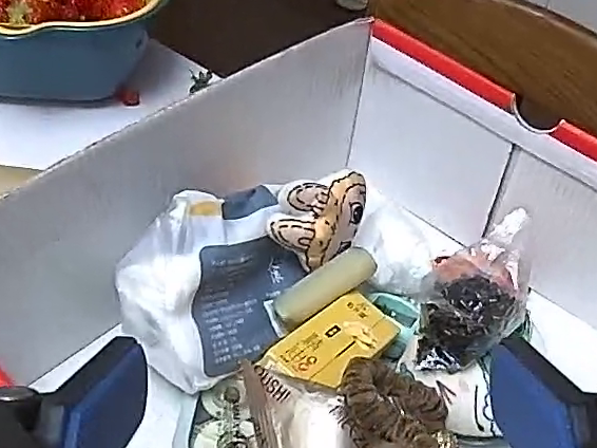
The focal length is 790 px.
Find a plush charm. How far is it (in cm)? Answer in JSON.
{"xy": [330, 205], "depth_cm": 37.3}
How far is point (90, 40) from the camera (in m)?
0.46
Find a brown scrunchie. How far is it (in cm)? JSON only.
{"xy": [389, 406], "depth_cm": 29.4}
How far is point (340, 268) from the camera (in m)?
0.37
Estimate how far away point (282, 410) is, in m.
0.30
